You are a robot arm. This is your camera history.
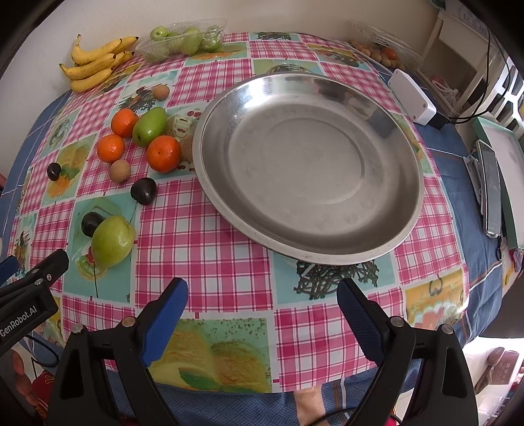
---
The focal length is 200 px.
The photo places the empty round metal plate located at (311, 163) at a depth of 8 inches.
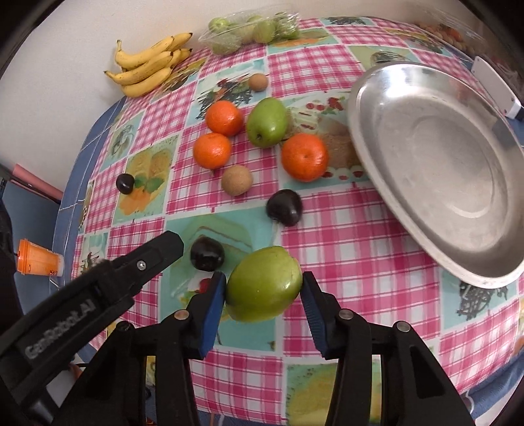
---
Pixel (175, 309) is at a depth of 6 inches.
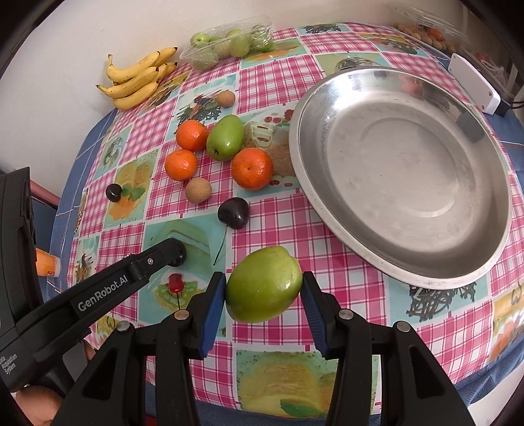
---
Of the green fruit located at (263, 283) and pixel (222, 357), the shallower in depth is the green fruit located at (263, 283).
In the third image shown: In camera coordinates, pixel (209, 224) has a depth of 7 inches.
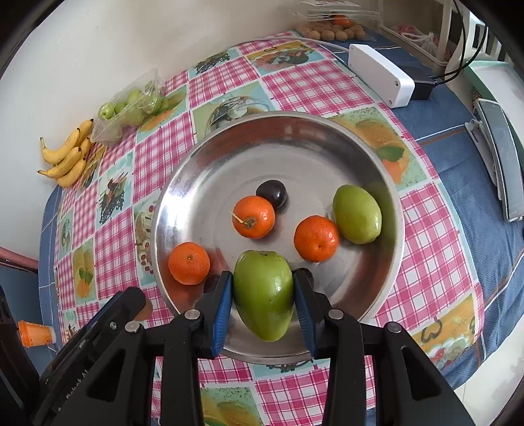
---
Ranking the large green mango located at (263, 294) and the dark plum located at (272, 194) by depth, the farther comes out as the dark plum.
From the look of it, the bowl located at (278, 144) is 8 inches from the camera.
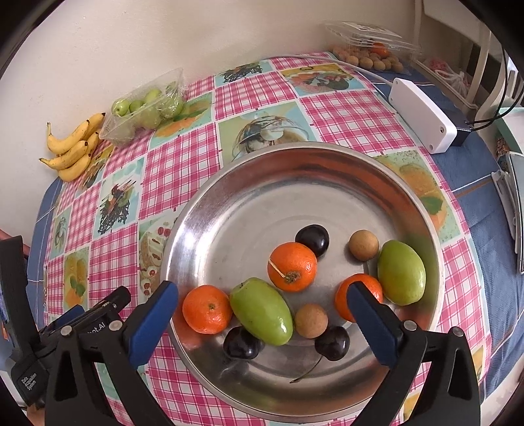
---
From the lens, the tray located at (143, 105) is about 10 inches away.
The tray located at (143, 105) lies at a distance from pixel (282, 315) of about 14 inches.
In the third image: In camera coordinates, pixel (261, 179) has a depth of 6 inches.
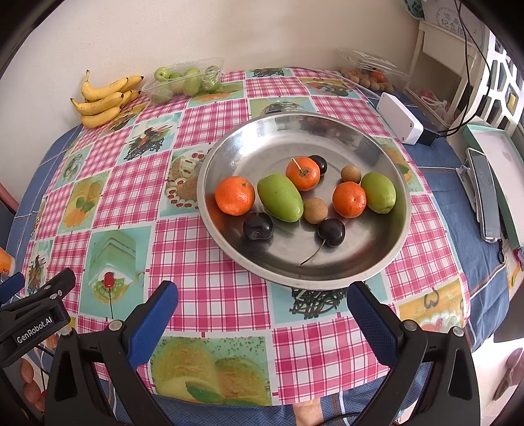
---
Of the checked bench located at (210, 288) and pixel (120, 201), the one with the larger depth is pixel (120, 201).
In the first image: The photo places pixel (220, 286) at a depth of 6 inches.
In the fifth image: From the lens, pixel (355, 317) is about 3 inches away.
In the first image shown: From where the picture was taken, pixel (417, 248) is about 7 inches away.
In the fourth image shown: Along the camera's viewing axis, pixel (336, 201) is 6 inches out.
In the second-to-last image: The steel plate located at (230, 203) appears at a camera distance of 8 inches.
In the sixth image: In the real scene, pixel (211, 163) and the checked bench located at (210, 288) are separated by 5 inches, point to point.
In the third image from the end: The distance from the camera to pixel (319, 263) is 7 inches.
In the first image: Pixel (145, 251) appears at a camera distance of 6 inches.
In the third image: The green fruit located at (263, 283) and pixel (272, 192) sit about 4 inches from each other.
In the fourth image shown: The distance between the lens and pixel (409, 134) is 7 inches.
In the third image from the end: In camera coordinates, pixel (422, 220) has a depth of 6 inches.
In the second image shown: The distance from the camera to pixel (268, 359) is 5 inches.
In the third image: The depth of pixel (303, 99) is 6 inches.
